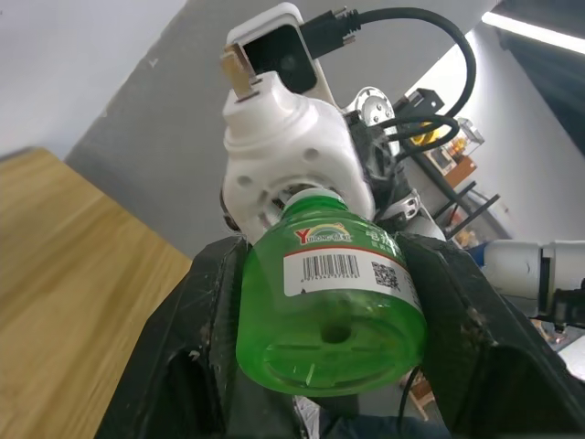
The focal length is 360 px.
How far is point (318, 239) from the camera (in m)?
0.075
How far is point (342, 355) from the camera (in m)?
0.074
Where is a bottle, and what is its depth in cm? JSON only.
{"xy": [332, 326], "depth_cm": 6.7}
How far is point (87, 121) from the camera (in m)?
0.546
